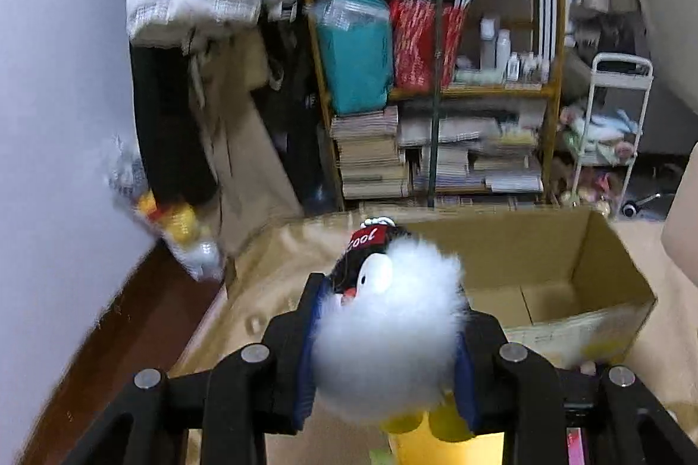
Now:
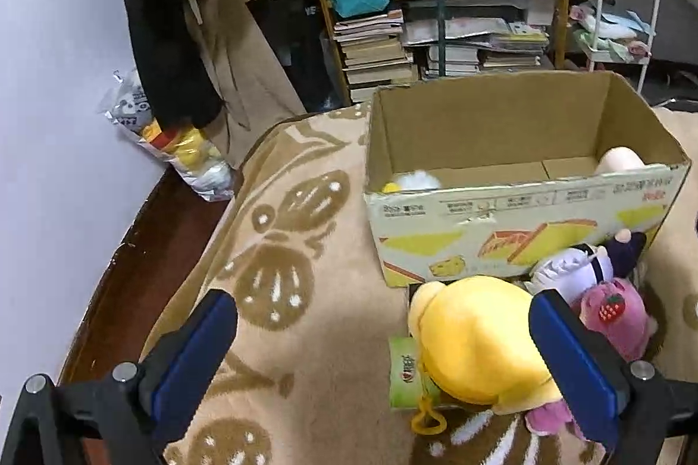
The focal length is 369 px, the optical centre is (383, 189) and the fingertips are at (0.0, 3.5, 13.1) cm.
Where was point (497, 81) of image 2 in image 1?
[481, 220]
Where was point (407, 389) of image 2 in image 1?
out of view
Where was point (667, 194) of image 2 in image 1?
[631, 328]
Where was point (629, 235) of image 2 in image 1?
[592, 366]
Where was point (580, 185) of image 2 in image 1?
[546, 330]
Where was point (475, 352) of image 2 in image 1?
out of view
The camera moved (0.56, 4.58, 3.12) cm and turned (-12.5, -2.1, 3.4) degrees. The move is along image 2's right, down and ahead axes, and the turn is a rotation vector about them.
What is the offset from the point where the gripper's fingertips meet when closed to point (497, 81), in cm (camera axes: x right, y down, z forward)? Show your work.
Match in image 1: (481, 220)
Lens distortion: too large to triangulate
Estimated depth ≈ 31.7 cm
Right of the camera ≈ 10.5 cm
Down from the camera ≈ -9.9 cm
From the fingertips = (right, down, depth) − fingertips = (10.5, -9.9, 31.7) − (0.0, 3.5, 13.1) = (10.5, -13.4, 18.6) cm
Between the fingers? no
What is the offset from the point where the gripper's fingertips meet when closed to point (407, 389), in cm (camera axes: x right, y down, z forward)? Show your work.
Match in image 1: out of view, so can't triangulate
Estimated depth ≈ 21.4 cm
Right of the camera ≈ 1.6 cm
Down from the camera ≈ 13.0 cm
From the fingertips = (right, down, depth) − fingertips = (1.6, 13.0, 21.4) − (0.0, 3.5, 13.1) = (1.6, 9.5, 8.3) cm
Between the fingers? no
